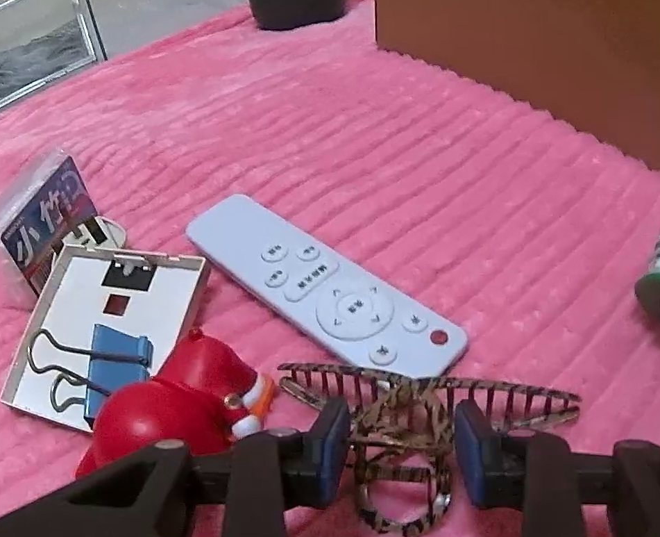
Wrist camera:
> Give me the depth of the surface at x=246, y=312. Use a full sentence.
The distance between the camera and the surface at x=246, y=312 comes out to 0.224m.
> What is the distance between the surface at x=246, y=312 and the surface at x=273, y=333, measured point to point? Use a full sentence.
A string stretched from the surface at x=246, y=312 to the surface at x=273, y=333 would measure 0.019m.
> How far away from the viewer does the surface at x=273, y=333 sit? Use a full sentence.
In camera coordinates, the surface at x=273, y=333 has a depth of 0.213m.
